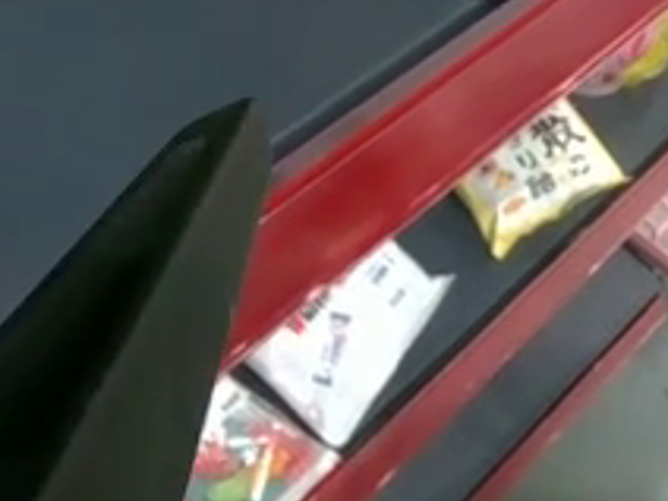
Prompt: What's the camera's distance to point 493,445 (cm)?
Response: The depth is 110.7 centimetres.

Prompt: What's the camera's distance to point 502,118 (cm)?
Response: The depth is 33.4 centimetres.

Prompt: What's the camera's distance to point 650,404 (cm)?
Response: The depth is 125.5 centimetres.

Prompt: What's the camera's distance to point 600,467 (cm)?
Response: The depth is 121.7 centimetres.

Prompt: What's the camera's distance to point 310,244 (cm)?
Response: The depth is 30.0 centimetres.

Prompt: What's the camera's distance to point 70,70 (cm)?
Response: The depth is 30.2 centimetres.

